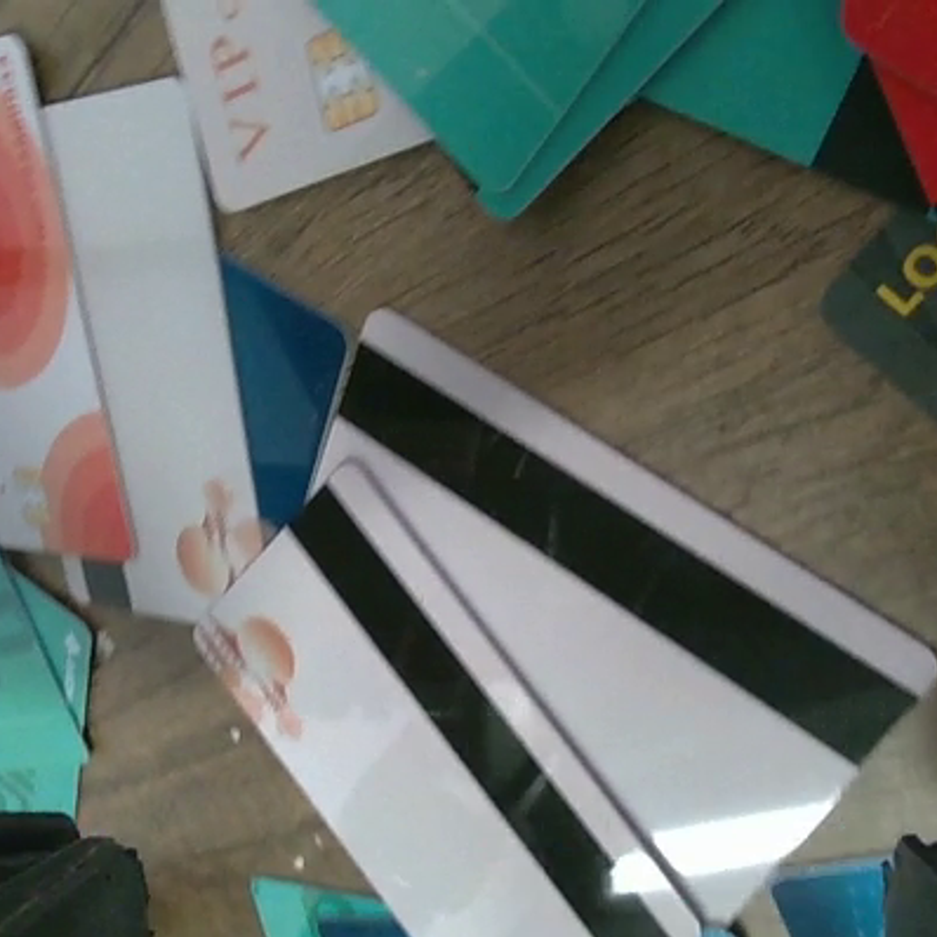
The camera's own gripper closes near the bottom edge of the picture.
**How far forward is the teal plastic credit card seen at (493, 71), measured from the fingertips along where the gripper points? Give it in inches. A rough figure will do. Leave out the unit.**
2

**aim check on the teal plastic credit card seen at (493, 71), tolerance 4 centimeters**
no

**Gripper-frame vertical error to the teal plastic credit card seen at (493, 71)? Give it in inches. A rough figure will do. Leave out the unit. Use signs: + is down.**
-3

